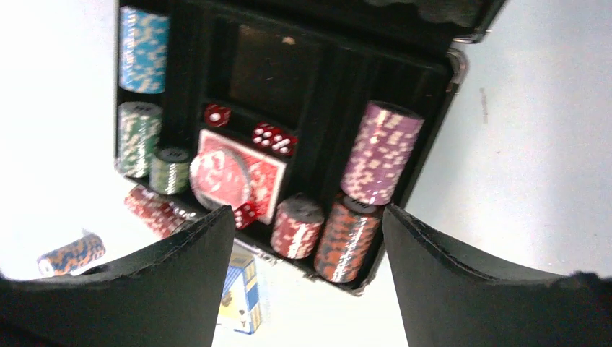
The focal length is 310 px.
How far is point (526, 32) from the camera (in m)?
0.201
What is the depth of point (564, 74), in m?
0.200
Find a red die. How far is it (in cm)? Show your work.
Location: (217, 113)
Endpoints: (204, 112), (228, 120)
Size in pixels = √((228 - 204)² + (120 - 112)²) = 25 px
Actual size ≈ 2.2 cm
Distance from the camera = focal length · actual size / size in pixels = 310 · 2.2 / 25 = 27.3 cm
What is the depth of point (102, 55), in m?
0.348
